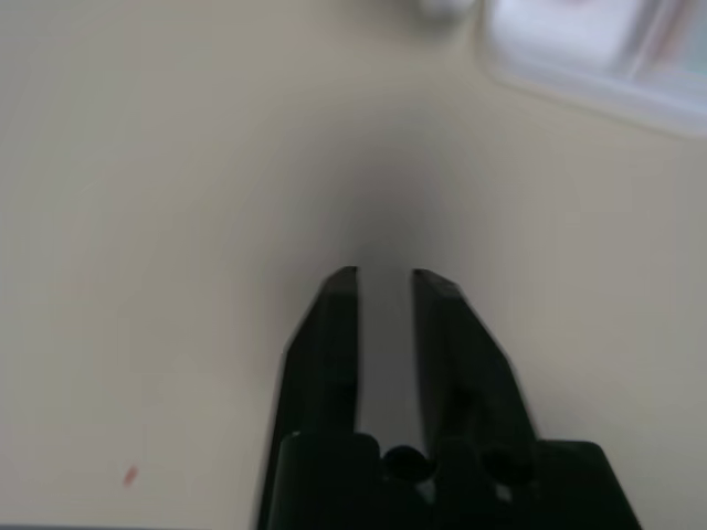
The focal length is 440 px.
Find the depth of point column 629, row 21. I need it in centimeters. 13 cm
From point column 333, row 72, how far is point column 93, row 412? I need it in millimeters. 158 mm
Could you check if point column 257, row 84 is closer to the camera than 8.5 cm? No
